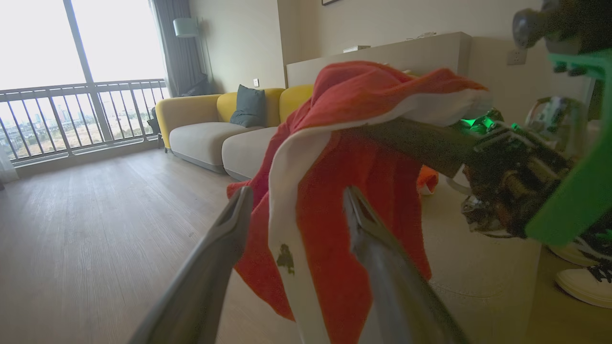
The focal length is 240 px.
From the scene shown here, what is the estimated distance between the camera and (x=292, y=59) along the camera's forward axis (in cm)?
226.8

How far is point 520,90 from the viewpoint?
4.127 ft

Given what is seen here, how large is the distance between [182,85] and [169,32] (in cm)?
67.9

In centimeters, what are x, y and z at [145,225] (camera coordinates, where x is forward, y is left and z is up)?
(124.8, 85.8, -32.3)

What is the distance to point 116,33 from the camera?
2693 millimetres

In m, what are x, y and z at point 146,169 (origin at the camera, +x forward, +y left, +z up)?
(2.200, 1.499, -0.041)

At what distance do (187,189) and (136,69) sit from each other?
227.2 centimetres

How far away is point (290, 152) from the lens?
0.387 feet

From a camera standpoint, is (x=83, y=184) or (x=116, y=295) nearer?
(x=116, y=295)

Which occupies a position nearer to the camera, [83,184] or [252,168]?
[252,168]

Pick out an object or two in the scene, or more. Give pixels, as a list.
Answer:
- red garment [363, 96]

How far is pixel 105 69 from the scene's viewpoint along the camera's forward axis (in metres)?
2.695

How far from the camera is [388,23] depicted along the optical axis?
168.3 cm

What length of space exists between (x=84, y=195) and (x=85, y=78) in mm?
1705

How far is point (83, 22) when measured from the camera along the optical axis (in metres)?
2.463

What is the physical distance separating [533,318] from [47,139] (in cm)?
399.4

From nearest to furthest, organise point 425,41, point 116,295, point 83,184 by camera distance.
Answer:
point 116,295 < point 425,41 < point 83,184

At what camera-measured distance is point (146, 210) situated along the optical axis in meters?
1.400
